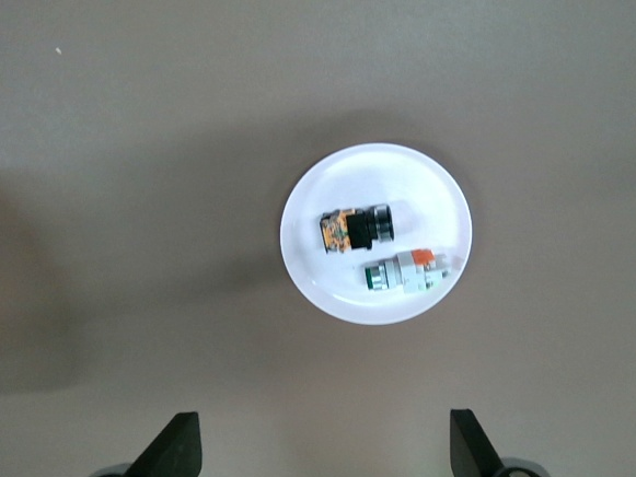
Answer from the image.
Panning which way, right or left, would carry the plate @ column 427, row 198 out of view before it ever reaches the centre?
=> left
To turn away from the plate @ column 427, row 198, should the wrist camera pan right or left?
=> left
